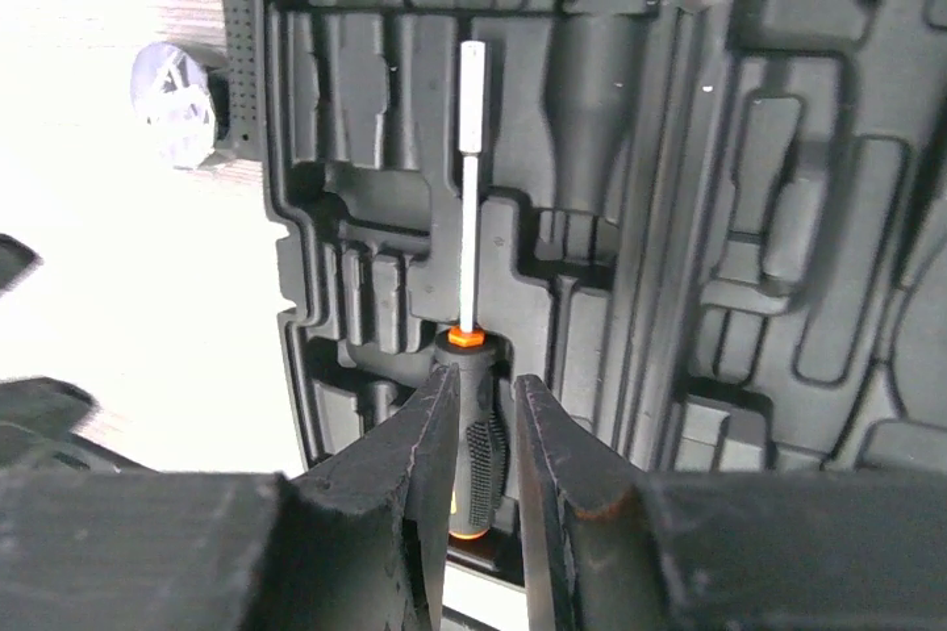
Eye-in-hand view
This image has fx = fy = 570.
The forward offset of the screwdriver from the gripper's fingertips along the gripper's pointing direction is 45 mm.
The lateral offset of the screwdriver from the gripper fingertips is 9 mm left.
